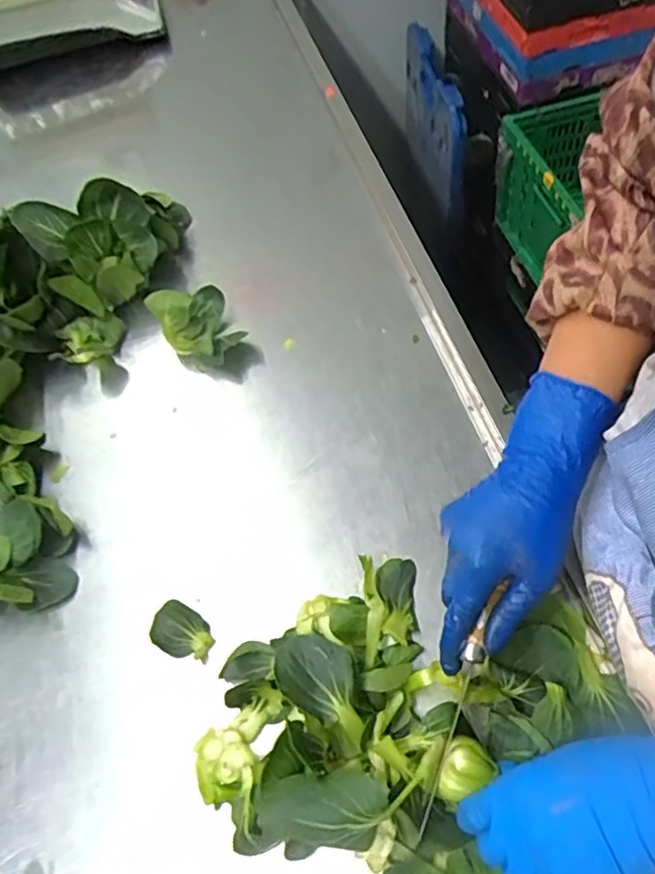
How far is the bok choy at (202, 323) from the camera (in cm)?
55.5
